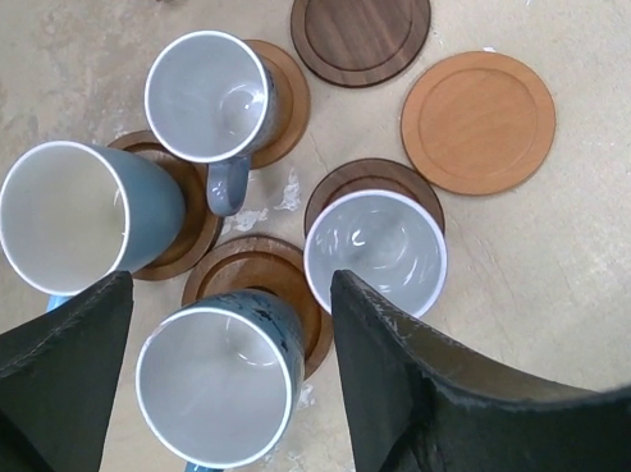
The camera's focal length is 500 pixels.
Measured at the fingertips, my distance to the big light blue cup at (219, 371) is 19.3 centimetres.
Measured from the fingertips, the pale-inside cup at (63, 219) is 20.4 centimetres away.
